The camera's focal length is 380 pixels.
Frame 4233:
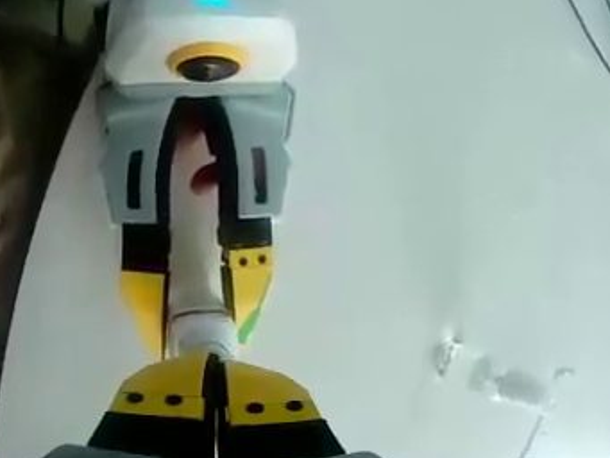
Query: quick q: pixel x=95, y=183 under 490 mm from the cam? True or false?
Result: True
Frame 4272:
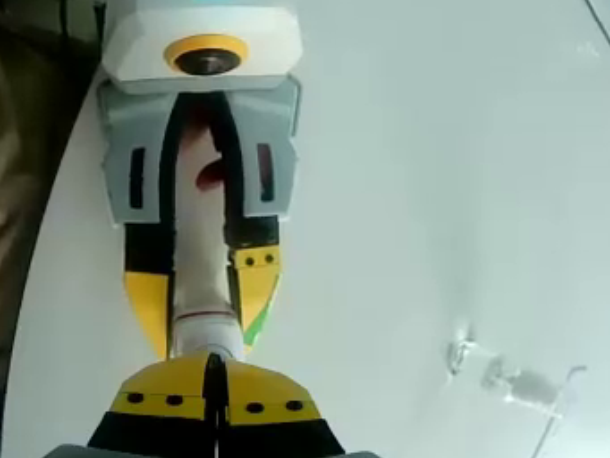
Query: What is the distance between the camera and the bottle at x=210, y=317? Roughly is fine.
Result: 145 mm
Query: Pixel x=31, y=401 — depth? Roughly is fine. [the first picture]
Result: 191 mm
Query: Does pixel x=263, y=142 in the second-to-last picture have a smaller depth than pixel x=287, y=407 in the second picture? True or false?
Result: False
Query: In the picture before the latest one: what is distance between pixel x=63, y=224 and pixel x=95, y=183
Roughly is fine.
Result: 34 mm
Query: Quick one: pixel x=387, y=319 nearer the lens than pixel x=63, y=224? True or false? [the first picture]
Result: False
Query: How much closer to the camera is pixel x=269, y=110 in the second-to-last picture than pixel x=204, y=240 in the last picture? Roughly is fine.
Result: 60 mm
